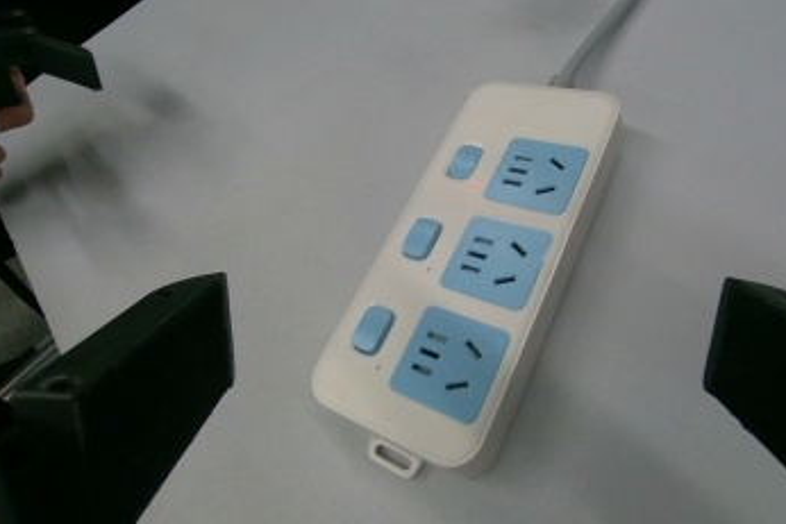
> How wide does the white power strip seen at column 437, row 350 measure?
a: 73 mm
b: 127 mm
a: 73 mm
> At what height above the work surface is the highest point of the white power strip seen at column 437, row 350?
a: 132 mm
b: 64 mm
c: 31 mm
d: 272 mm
c: 31 mm
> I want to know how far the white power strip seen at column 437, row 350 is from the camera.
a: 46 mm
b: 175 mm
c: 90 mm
b: 175 mm
